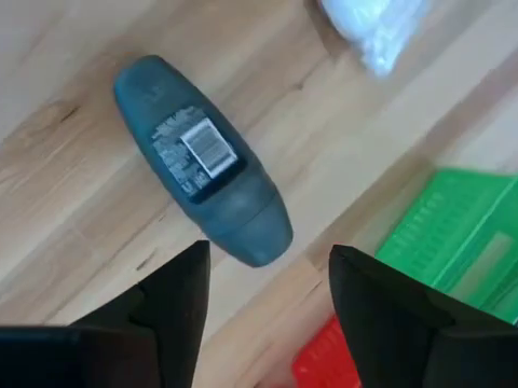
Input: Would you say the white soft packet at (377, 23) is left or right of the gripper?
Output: right
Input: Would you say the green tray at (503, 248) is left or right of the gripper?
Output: right
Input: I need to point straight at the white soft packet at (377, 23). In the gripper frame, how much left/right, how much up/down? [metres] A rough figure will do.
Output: right: 0.06 and up: 0.08
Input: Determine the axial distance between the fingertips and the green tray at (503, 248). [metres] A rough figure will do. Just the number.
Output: 0.19
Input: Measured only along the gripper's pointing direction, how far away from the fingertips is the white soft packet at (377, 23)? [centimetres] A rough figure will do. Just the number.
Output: 10
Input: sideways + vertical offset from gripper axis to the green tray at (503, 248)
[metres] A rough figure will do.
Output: right: 0.24 and down: 0.10
